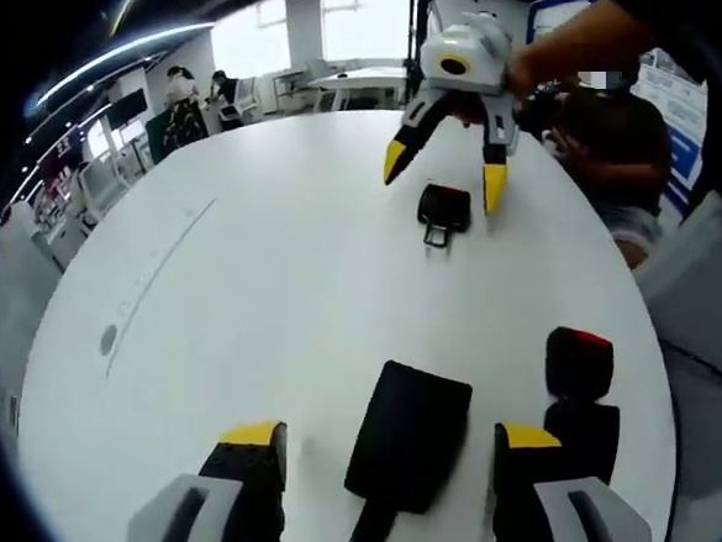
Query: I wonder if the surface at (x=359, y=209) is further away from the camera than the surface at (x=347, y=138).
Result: no
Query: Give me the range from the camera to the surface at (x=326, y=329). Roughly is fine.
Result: 18 cm
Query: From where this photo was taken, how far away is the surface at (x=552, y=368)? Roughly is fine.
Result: 13 cm
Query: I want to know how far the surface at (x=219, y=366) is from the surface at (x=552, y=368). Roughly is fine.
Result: 24 cm
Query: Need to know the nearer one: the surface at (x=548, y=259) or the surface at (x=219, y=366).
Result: the surface at (x=219, y=366)
